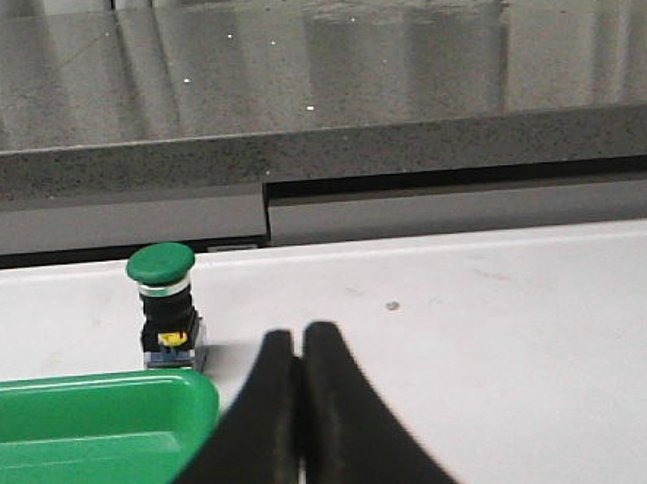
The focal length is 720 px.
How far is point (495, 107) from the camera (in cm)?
52.4
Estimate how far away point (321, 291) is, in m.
0.499
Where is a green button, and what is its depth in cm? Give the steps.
Location: (160, 265)
Edges: (128, 264), (192, 264)
Size in pixels = 192 - 128 = 64 px
Real size ~ 3.6 cm
Depth = focal length * real size / size in pixels = 720 * 3.6 / 64 = 40.5 cm
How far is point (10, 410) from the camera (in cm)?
38.6
